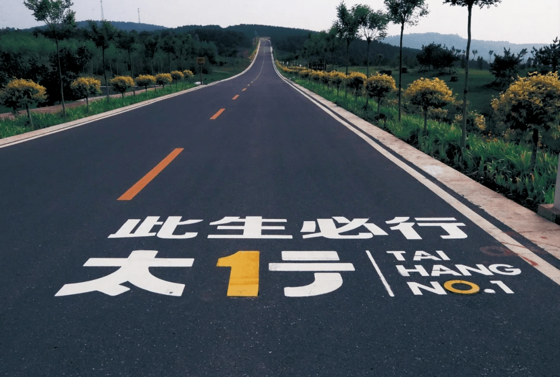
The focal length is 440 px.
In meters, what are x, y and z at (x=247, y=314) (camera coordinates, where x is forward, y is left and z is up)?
(3.18, 0.24, -0.91)

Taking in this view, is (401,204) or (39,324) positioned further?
(401,204)

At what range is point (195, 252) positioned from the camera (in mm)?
4254

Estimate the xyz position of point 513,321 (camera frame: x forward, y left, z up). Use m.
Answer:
(3.11, -1.65, -0.93)

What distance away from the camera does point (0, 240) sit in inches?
182

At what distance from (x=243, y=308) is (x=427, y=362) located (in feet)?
4.31

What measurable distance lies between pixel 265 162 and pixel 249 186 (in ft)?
5.94

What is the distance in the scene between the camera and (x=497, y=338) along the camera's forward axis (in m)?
2.91

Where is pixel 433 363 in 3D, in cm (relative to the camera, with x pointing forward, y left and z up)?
(265, -92, -105)

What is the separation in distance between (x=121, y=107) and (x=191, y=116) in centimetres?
612

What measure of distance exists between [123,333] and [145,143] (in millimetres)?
8123

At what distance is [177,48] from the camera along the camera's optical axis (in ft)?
215

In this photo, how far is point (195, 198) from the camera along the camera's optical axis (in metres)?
6.09

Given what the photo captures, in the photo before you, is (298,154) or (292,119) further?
(292,119)

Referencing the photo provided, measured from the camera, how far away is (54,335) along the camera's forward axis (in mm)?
2922

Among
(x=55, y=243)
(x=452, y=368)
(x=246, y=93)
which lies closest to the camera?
(x=452, y=368)

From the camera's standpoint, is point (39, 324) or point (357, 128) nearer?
point (39, 324)

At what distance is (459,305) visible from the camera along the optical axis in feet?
10.9

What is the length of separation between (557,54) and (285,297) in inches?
2781

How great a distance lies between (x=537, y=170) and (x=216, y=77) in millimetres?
74737

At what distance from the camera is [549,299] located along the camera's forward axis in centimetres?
339

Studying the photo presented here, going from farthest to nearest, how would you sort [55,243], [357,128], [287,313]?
[357,128]
[55,243]
[287,313]

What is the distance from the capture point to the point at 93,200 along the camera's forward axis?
19.8 feet
